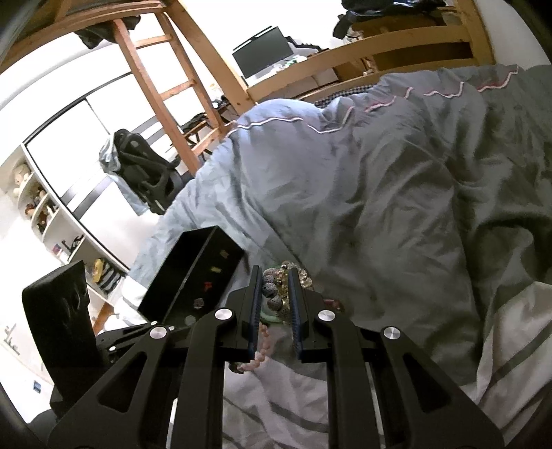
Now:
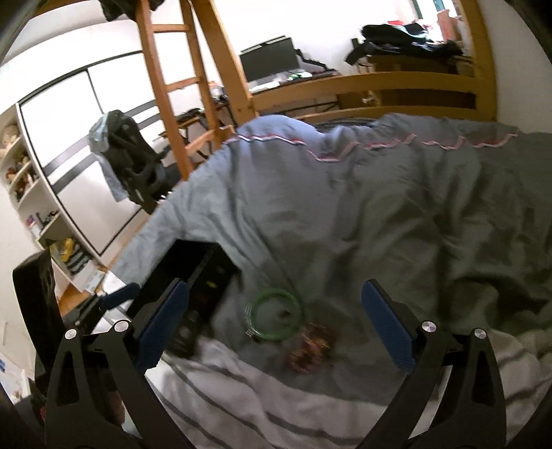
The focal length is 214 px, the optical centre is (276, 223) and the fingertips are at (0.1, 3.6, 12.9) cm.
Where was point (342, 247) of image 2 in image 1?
[345, 209]
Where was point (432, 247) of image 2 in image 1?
[447, 192]
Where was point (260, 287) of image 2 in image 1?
[266, 266]
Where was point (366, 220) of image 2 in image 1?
[368, 176]
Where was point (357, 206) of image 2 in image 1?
[358, 164]
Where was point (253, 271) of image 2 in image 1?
[258, 251]
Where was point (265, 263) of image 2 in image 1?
[268, 239]
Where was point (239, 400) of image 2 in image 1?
[245, 390]
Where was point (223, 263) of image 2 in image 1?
[227, 247]
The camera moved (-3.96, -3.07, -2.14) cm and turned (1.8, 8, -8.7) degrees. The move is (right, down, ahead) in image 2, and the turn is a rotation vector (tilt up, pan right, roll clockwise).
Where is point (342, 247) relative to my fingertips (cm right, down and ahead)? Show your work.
Same point in image 1: (345, 209)
Lens distortion: small
Without the rotation = (345, 209) rotated by (-1.8, -8, 8.7) degrees = (314, 224)
Parallax in x = 314 - 342 = -28 px
Pixels from centre = 314 - 276 = 38 px
Depth = (focal length * move right - pixels from centre * move ahead) / parallax = (214 * (-3.96) - 38 * (-2.14)) / (-28) = (-847.44 - (-81.32)) / (-28) = -766.12 / (-28) = 27.4 cm
Right of the camera ≈ 8.8 cm
Down from the camera ≈ 3.1 cm
From the fingertips = (right, down, depth) - fingertips = (8.8, 3.1, 27.4) - (0.1, 3.6, 12.9) = (8.7, -0.5, 14.5) cm
Would the fingertips close on that exact spot? no
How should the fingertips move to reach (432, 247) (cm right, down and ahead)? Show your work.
Same point in image 1: (447, 192)
Lens distortion: significant, but it mostly cancels in the depth
Without the rotation = (447, 192) rotated by (-1.8, -8, 8.7) degrees = (404, 223)
Parallax in x = 404 - 432 = -28 px
Pixels from centre = 404 - 276 = 128 px
Depth = (focal length * move right - pixels from centre * move ahead) / parallax = (214 * (-3.96) - 128 * (-2.14)) / (-28) = (-847.44 - (-273.92)) / (-28) = -573.52 / (-28) = 20.5 cm
Right of the camera ≈ 18.8 cm
Down from the camera ≈ 2.9 cm
From the fingertips = (right, down, depth) - fingertips = (18.8, 2.9, 20.5) - (0.1, 3.6, 12.9) = (18.7, -0.7, 7.6) cm
Would the fingertips close on that exact spot? no
